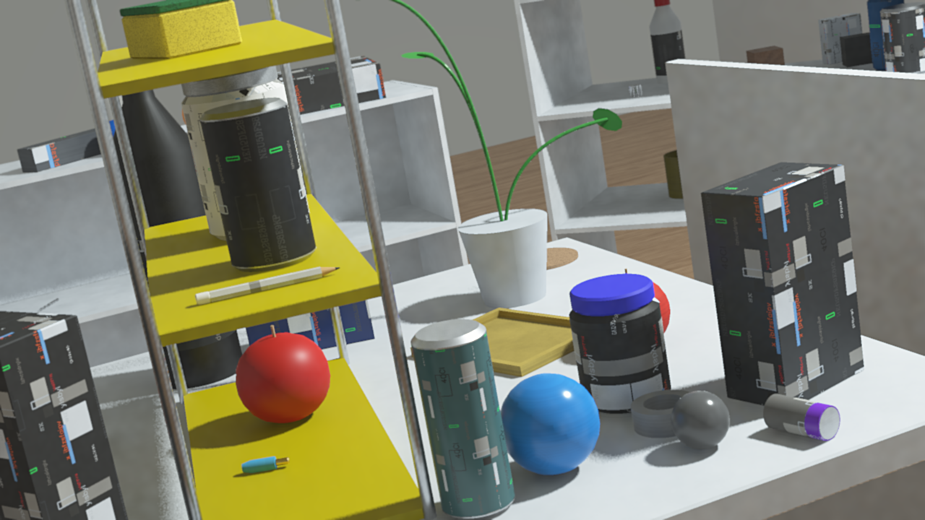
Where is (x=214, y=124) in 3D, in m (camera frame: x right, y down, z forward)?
(-0.181, -0.099, 1.003)

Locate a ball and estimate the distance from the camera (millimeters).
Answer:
[549,423], 971 millimeters

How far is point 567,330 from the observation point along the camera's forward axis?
1327 millimetres

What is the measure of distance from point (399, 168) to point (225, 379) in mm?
1339

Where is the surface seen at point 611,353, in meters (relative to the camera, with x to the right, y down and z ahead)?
(0.118, 0.074, 1.085)

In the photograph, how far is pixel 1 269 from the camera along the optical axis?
7.998 ft

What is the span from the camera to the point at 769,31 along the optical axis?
19.543 feet

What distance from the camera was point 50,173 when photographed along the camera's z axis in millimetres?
2198

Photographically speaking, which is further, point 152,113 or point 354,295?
point 152,113

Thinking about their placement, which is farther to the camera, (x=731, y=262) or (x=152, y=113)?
(x=152, y=113)

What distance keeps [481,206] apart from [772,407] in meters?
3.940

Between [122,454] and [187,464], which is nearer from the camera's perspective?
[187,464]

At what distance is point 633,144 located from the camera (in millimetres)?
5593

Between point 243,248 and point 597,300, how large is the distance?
0.278 m

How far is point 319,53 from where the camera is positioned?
35.09 inches

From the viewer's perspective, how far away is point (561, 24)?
103.29 inches

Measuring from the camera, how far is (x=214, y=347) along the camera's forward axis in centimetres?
136.2

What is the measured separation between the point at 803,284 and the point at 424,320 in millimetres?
508
